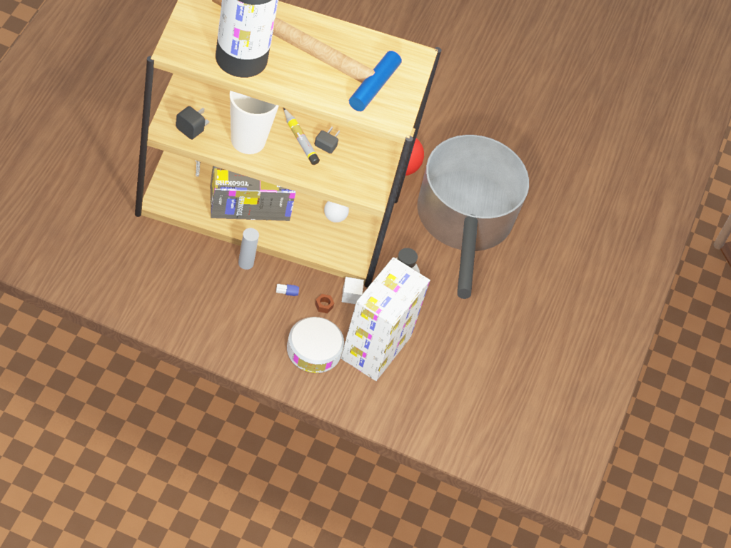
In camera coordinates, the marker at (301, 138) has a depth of 2.58 m.
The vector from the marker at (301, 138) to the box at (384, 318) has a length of 0.32 m.
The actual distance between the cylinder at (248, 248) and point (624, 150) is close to 0.73 m.
